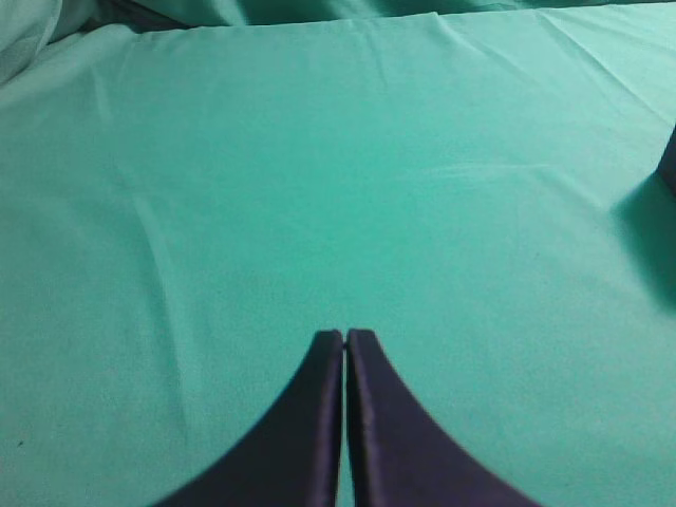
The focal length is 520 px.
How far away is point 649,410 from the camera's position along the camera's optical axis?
0.252 m

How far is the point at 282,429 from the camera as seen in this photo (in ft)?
0.254

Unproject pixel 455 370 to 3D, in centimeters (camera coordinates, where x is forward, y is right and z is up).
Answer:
(27.2, 6.1, -7.0)

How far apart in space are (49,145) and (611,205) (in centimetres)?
44.7

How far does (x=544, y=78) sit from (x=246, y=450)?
507 millimetres

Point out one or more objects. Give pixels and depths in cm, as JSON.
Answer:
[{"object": "cube", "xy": [668, 161], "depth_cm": 37.0}]

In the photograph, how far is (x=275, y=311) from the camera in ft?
1.010

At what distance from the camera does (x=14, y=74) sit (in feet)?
1.737

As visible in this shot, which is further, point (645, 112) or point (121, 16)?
point (121, 16)

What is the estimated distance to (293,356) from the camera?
28.3cm

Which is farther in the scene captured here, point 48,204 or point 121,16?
point 121,16

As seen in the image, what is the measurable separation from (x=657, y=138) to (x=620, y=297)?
188mm

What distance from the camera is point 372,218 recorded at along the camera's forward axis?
1.190ft

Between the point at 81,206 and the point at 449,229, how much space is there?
26.8 centimetres

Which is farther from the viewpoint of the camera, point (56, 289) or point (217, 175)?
point (217, 175)

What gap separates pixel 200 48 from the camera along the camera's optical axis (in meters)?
0.585

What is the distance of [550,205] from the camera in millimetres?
363

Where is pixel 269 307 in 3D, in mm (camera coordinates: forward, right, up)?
(310, -41, -43)
